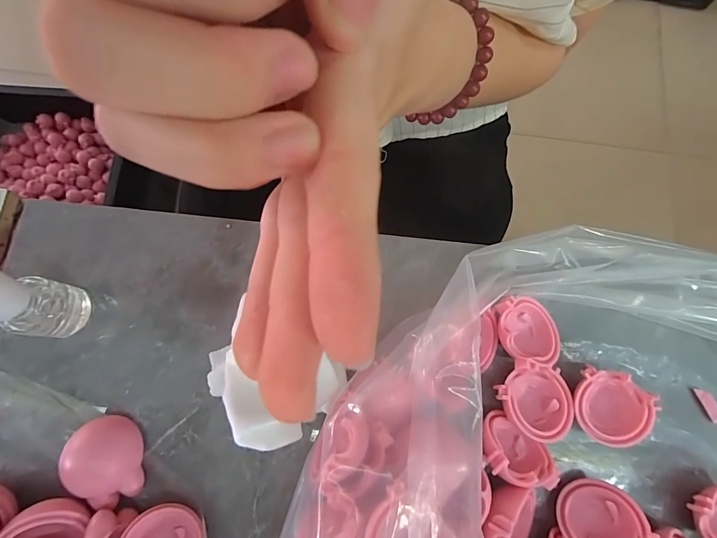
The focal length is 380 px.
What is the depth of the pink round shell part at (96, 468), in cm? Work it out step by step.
Edges: (103, 415), (103, 508)
Real size: about 3.7 cm
Size in pixels = 508 - 415 = 93 px
Distance = focal length * real size / size in pixels = 380 * 3.7 / 93 = 15.1 cm
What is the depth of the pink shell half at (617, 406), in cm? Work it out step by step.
Edges: (573, 406), (660, 406)
Real size: about 3.6 cm
Size in pixels = 660 - 573 = 87 px
Distance = focal length * real size / size in pixels = 380 * 3.6 / 87 = 15.7 cm
